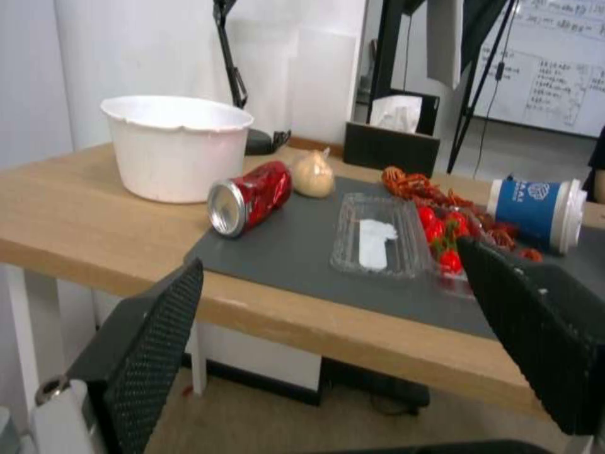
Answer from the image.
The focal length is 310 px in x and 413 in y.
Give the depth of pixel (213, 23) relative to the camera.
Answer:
Around 87.1cm.
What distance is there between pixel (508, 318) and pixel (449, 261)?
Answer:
Close to 28.7cm.
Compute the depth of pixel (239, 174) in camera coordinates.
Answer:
51.8cm or so.
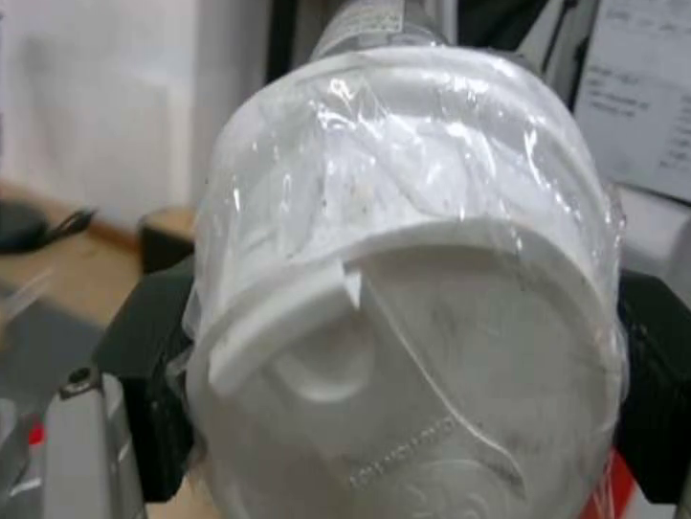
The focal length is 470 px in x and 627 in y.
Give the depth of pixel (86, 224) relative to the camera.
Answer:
Around 63.6cm.
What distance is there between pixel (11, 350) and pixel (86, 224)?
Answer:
Close to 24.0cm.
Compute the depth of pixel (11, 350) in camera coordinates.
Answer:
42.2cm or so.
